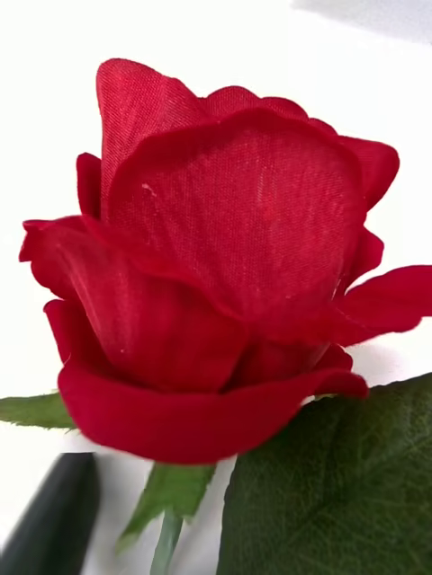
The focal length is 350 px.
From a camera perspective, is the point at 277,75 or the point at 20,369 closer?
the point at 20,369

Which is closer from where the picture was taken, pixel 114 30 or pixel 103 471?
pixel 103 471

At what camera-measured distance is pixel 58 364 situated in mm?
112

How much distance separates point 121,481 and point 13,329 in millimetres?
59

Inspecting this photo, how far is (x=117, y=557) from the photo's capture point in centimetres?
10.5

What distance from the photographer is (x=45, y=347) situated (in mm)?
113

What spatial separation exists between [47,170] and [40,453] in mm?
94

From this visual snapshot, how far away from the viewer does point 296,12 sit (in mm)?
143

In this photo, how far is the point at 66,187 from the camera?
12.3cm

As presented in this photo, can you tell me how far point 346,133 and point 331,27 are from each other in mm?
48

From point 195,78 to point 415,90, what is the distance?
88mm

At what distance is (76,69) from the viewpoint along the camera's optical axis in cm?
13.1

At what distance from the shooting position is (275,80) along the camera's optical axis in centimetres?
13.6

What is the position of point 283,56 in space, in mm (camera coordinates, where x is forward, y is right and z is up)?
(138, 27, 92)

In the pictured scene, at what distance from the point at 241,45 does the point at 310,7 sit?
0.117 ft

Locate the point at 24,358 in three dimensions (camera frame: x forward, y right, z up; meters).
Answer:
(0.112, -0.060, -0.023)

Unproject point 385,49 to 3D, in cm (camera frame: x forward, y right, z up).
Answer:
(14.3, 7.0, 9.8)

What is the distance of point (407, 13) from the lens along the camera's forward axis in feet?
0.482

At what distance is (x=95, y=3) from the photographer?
13.6 centimetres

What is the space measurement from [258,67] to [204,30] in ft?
0.087
